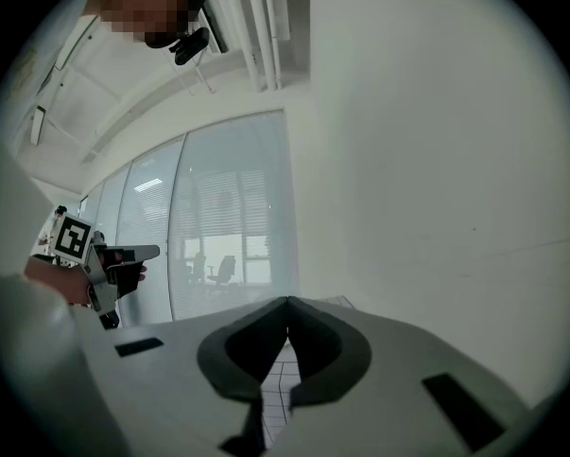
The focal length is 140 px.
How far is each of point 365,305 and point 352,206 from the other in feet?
1.396

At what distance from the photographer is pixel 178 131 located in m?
1.209

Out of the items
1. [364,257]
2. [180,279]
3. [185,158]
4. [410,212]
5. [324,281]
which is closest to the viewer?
[410,212]

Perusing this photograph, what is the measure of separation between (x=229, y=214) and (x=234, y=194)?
15.3 cm

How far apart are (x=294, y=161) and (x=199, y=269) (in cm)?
105.7

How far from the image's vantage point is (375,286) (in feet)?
1.347

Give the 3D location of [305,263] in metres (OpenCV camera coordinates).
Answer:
(0.129, 0.218, 0.863)

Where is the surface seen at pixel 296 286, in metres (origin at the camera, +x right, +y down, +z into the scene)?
(0.072, 0.369, 0.870)

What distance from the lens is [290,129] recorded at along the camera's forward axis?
1.036m

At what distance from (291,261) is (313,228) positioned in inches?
9.97

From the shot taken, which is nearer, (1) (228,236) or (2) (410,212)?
(2) (410,212)

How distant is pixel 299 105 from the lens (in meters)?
1.079

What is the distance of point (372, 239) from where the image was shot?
1.443 ft

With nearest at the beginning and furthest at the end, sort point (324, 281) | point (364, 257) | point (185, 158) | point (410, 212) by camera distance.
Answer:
point (410, 212), point (364, 257), point (324, 281), point (185, 158)

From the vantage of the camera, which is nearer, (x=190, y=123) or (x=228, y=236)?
(x=228, y=236)

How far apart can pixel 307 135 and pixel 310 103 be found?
44.5 cm

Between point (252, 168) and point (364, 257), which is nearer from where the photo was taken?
point (364, 257)

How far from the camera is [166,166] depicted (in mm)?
1142

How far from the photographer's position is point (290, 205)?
37.43 inches

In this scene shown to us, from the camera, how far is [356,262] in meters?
0.585

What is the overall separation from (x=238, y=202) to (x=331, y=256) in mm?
736

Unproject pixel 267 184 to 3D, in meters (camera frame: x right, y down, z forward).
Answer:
(-0.123, -0.319, 0.991)

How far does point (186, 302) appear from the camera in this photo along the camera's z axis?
0.920 meters
